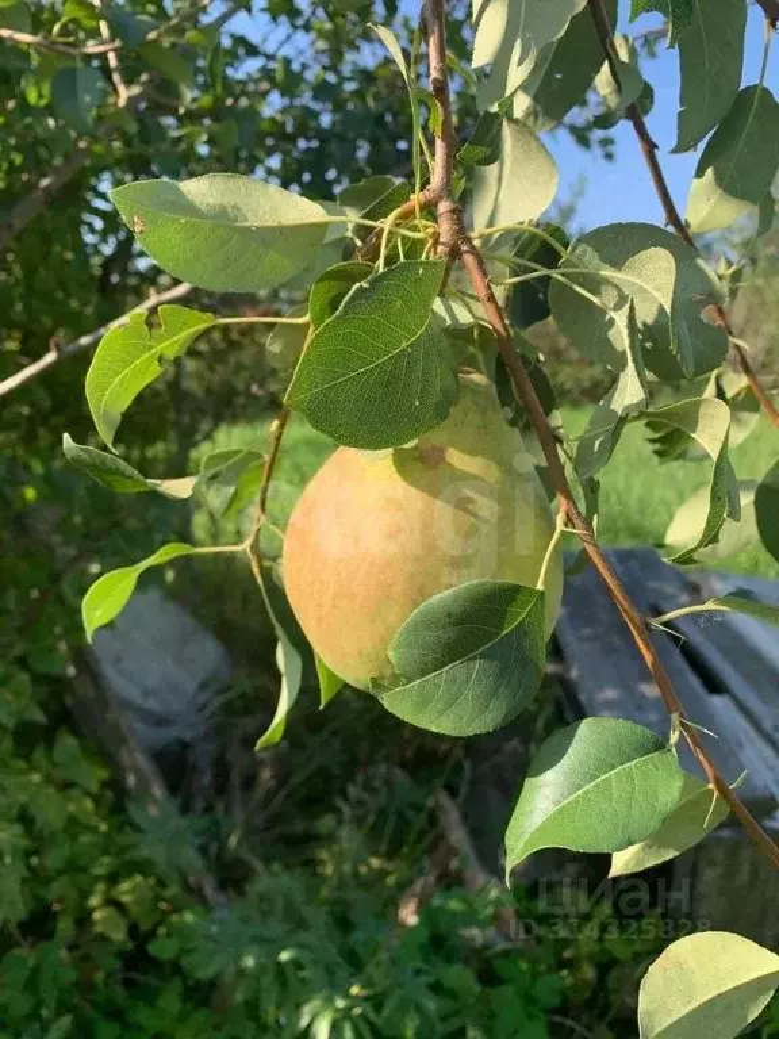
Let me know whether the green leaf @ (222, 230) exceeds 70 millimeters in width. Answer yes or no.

no

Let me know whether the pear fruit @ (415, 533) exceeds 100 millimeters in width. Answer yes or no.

no

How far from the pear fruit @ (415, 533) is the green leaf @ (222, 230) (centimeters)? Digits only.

10.0

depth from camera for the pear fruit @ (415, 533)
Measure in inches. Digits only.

17.6

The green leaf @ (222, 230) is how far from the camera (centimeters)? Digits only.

43.0

